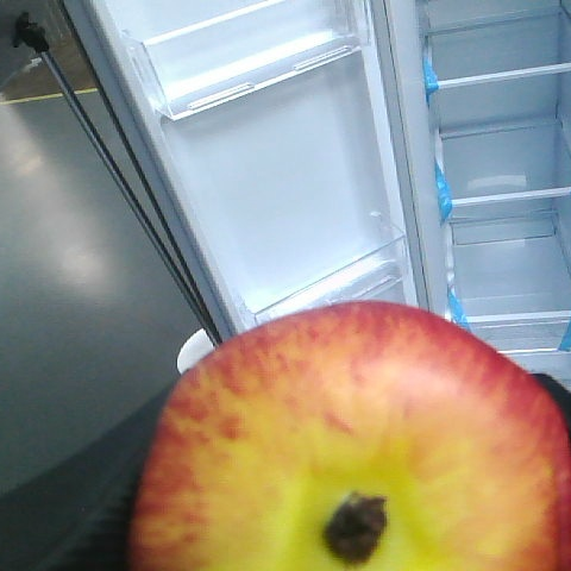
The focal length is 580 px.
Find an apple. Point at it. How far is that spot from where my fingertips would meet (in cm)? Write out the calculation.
Where the fingertips would meet: at (370, 413), depth ≈ 12.0 cm
Apple: at (353, 441), depth ≈ 7.8 cm
Ahead = object depth - fingertip depth = 7.8 - 12.0 = -4.2 cm
Right of the fingertips ≈ -0.2 cm
Down from the fingertips ≈ -0.7 cm
Distance = √(ahead² + right² + down²) = √((-4.2)² + (-0.2)² + (-0.7)²) = 4.3 cm
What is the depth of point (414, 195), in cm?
97.0
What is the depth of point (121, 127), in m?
0.673
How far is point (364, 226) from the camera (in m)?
0.940
